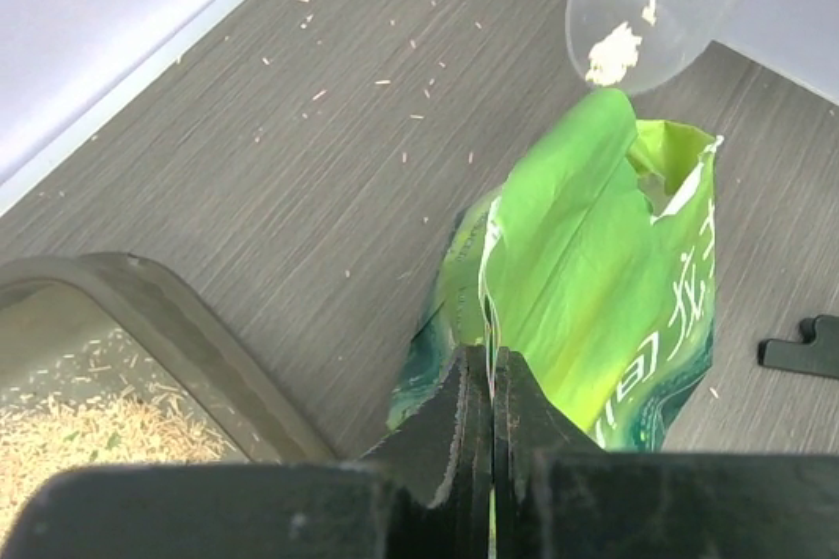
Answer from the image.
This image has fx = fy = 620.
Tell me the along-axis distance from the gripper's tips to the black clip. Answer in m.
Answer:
0.162
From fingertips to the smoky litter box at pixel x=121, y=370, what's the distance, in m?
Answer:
0.358
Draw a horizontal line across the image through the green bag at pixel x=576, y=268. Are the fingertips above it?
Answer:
no
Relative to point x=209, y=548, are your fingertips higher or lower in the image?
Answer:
higher
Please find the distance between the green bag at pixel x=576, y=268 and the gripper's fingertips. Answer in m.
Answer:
0.050
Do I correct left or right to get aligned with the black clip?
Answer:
right
